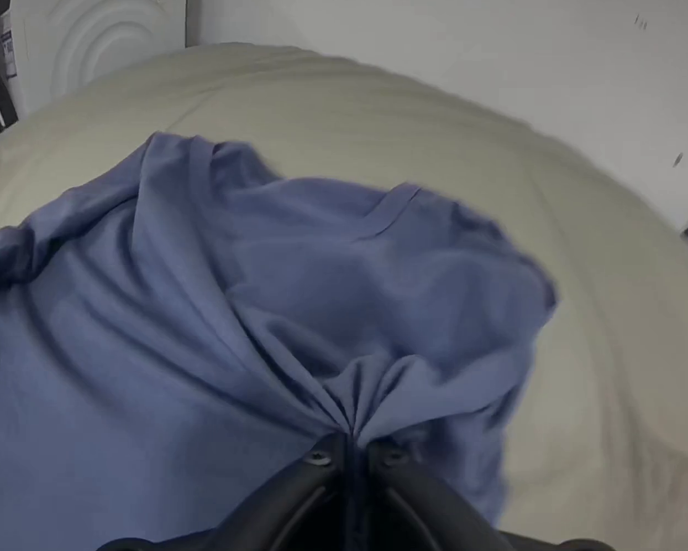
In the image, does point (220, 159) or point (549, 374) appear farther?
point (220, 159)

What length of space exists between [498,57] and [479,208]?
70.1 cm

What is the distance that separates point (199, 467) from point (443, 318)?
0.13 m

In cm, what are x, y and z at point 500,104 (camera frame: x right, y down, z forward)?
(42.4, -48.3, 72.0)

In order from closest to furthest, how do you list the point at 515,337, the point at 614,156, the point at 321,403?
the point at 321,403 < the point at 515,337 < the point at 614,156

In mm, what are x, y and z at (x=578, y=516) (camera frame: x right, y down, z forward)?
(127, 128, 102)

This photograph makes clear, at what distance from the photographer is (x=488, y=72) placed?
679mm

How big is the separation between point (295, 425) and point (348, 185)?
162 mm

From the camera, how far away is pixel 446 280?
16.2 cm

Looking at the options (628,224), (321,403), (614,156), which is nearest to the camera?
(321,403)

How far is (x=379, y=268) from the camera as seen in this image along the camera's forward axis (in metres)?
0.17

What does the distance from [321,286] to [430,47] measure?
33.49 inches

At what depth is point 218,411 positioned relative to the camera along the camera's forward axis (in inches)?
4.57

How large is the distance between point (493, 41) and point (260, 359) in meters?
0.92

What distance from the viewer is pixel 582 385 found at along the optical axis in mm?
160

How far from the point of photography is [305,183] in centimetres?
21.1

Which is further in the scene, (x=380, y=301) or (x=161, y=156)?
(x=161, y=156)

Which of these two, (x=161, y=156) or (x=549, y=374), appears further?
(x=161, y=156)

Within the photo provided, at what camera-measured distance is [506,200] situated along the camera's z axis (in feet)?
0.97

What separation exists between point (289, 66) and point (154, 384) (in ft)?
2.02

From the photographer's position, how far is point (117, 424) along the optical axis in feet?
0.34

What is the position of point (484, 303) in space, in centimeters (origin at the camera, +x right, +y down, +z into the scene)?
(7.6, 1.4, 16.0)

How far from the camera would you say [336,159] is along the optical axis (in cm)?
27.6
